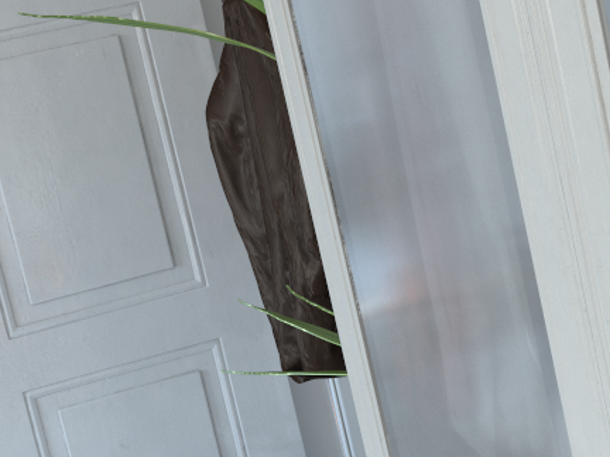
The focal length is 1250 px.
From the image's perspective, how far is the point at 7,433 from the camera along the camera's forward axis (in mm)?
2535

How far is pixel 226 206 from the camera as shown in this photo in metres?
2.62

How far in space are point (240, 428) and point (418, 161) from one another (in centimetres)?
98

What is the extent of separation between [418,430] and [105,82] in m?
1.33

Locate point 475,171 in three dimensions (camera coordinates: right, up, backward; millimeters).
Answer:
(433, 146, -3200)

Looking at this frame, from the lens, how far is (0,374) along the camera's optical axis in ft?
8.27

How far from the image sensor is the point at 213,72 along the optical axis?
2594 mm

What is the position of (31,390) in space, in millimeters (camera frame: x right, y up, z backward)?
(-558, -330, -2546)

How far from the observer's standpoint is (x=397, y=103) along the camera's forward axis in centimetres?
338

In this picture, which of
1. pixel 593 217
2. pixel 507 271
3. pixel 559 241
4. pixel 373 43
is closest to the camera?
pixel 593 217

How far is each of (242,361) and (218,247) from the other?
25cm

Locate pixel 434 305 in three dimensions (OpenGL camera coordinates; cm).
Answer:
(34, -20, -326)

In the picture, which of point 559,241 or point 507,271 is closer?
point 559,241

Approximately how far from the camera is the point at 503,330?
3111 mm

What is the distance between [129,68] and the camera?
2.55 m

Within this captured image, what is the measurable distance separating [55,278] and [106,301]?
0.12 m

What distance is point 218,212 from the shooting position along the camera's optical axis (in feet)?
8.59

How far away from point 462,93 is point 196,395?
3.62 feet

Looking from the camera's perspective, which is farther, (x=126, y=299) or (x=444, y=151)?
(x=444, y=151)

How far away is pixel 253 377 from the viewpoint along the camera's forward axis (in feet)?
8.74

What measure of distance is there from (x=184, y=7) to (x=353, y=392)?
1.62 meters

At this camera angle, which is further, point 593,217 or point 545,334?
point 545,334

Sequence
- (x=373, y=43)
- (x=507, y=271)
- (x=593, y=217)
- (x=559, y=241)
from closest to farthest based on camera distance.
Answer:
(x=593, y=217) < (x=559, y=241) < (x=507, y=271) < (x=373, y=43)
